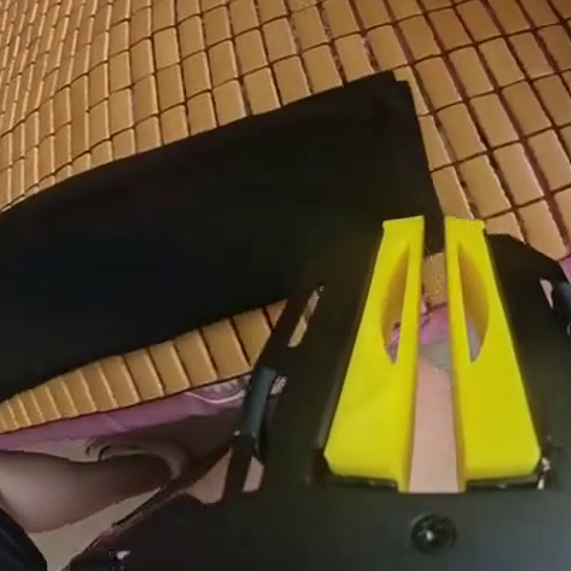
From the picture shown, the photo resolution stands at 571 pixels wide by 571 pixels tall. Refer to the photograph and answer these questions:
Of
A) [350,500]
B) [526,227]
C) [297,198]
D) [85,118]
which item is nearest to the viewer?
[350,500]

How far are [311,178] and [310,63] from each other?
0.293 ft

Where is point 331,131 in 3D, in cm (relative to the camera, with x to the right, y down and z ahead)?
(2.7, -10.2, 25.4)

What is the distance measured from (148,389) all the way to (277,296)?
0.421ft

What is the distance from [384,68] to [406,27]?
4.0 cm

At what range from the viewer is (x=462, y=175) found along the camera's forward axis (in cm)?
22.6

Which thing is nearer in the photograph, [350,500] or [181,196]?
[350,500]

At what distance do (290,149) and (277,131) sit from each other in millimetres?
18

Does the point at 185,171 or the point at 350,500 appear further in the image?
the point at 185,171

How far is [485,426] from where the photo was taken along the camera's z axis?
0.199 feet

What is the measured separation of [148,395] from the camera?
0.993 ft

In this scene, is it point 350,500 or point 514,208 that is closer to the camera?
point 350,500

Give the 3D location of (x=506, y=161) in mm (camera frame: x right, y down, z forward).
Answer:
(136, -77, 214)

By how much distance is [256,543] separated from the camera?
0.174 ft

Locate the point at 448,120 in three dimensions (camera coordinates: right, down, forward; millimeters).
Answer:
(102, -108, 229)

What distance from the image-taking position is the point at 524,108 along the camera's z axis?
0.689 ft

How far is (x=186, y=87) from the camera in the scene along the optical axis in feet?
0.98

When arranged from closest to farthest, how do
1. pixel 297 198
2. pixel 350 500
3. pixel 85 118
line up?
pixel 350 500 → pixel 297 198 → pixel 85 118

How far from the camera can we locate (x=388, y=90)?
0.24m

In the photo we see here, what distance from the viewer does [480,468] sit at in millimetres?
56

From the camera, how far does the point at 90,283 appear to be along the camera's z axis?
1.042ft

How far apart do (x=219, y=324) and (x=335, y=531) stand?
0.23m

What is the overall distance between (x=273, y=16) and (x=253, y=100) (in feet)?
0.25
